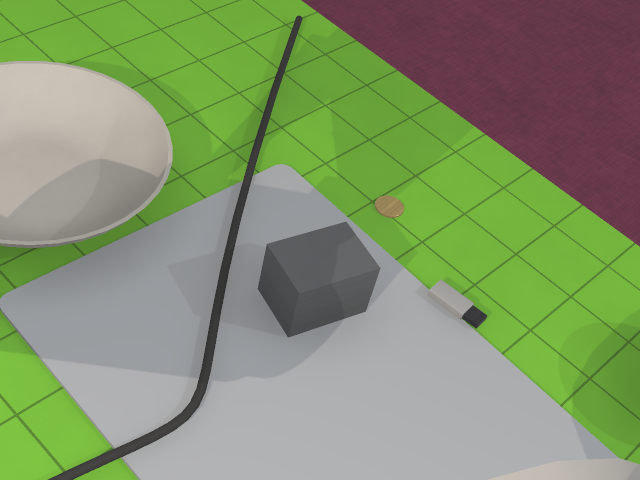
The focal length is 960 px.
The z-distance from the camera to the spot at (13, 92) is 696 millimeters.
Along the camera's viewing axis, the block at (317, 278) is 590 millimeters out.
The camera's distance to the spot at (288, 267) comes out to 592 millimeters.
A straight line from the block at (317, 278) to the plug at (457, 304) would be 111 millimeters long.
